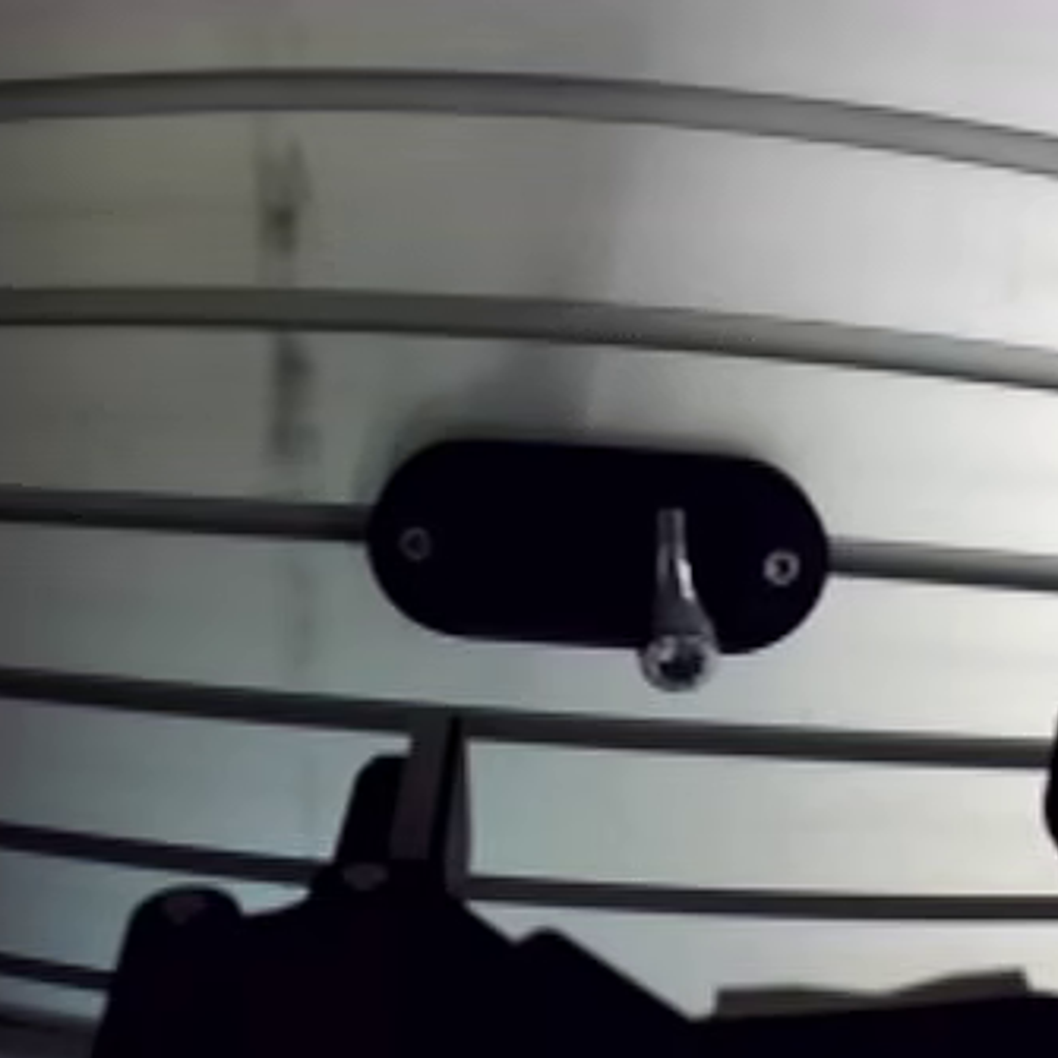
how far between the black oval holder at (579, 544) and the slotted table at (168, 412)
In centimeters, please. 10.1 centimetres
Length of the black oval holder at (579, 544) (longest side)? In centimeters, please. 10.4 centimetres
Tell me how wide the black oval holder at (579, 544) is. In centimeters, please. 4.4 centimetres
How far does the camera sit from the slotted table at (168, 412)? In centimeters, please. 27.3 centimetres
